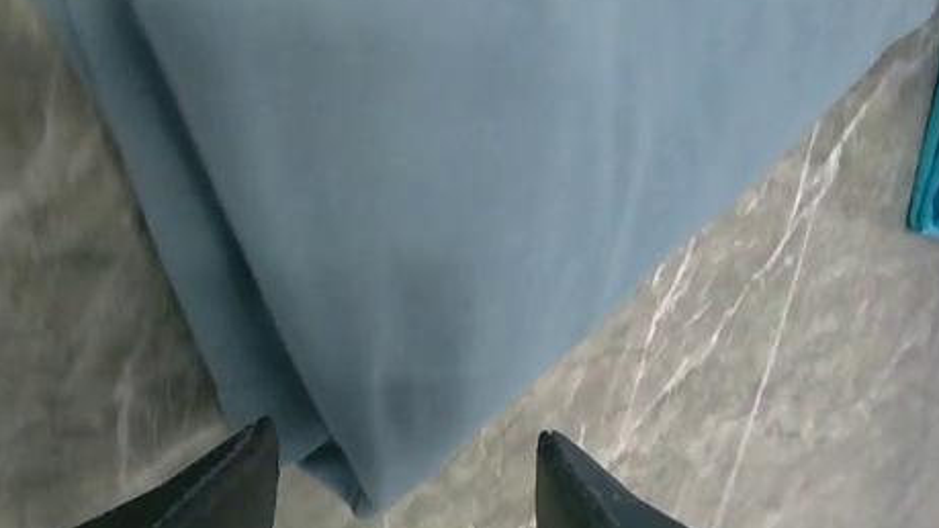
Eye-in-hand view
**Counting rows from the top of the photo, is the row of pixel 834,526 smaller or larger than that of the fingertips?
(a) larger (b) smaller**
a

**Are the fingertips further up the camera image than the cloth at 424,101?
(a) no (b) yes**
a

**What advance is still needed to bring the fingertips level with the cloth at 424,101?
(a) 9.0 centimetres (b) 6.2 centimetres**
b

